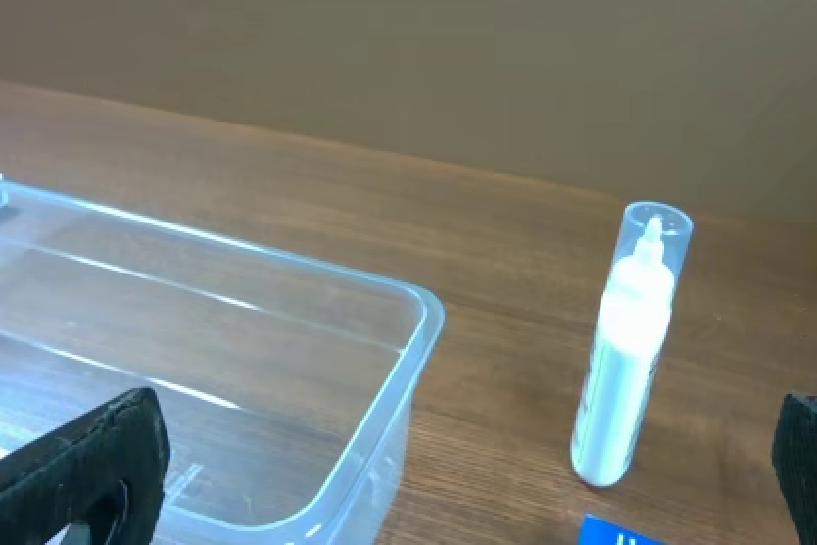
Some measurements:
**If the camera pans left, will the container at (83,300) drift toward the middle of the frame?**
yes

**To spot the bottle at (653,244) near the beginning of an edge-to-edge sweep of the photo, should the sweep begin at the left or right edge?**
right

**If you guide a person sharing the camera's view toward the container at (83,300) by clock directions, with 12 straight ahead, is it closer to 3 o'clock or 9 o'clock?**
9 o'clock

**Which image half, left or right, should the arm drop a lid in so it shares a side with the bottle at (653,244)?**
right

